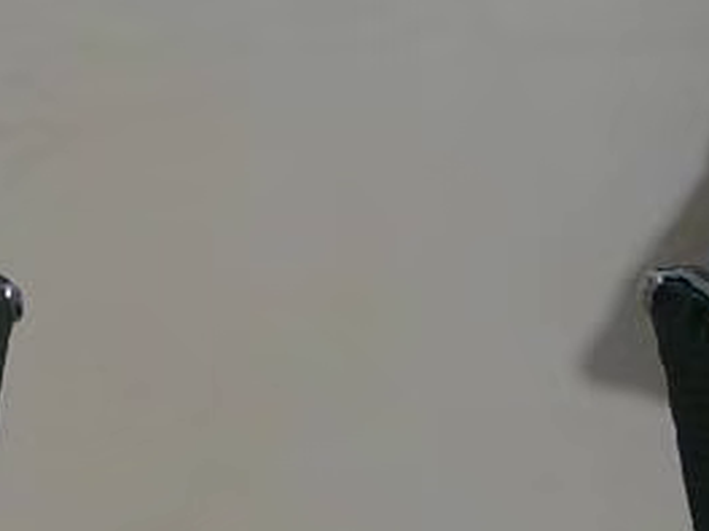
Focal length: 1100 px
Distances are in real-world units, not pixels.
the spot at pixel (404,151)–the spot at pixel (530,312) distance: 3.3 in
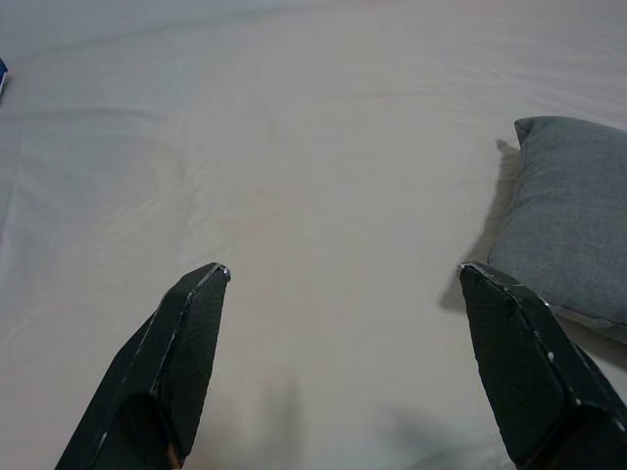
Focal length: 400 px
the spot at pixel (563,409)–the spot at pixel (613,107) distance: 26.4 in
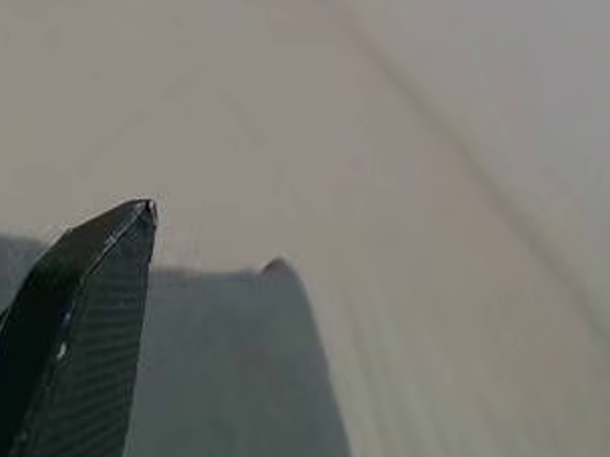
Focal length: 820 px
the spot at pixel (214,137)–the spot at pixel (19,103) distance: 7.0 in
